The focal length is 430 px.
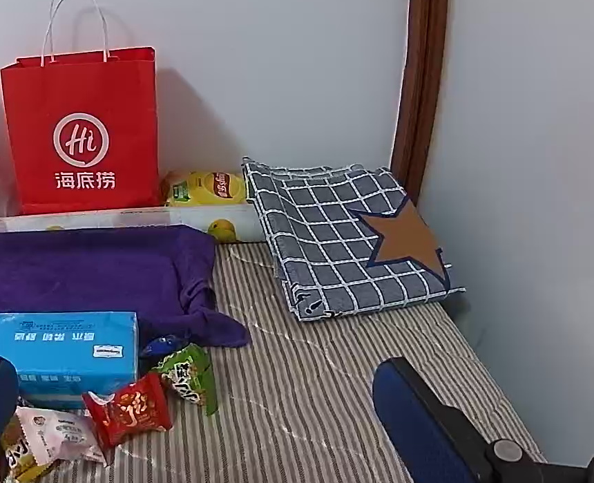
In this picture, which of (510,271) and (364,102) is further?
(364,102)

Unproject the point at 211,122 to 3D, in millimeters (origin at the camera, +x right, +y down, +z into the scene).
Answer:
(-142, -204, 698)

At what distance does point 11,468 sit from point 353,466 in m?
0.291

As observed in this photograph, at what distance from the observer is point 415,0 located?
2.165ft

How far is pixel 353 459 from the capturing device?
1.137 ft

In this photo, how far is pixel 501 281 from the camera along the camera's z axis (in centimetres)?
59.5

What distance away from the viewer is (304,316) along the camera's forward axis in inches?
19.15

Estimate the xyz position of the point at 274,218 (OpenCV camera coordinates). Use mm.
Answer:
(-30, -31, 576)

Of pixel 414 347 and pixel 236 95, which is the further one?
pixel 236 95

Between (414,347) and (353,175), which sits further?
(353,175)

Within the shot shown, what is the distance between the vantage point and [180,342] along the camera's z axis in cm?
40.1

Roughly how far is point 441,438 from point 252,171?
1.911 feet

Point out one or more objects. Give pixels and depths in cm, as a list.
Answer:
- red packet [131, 412]: 31.5 cm

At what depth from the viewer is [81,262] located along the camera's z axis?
0.528 m

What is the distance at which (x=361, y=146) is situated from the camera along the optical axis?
2.643 ft

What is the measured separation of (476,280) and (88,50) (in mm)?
727

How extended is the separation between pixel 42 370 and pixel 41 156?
1.216 feet

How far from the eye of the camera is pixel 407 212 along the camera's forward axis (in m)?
0.675
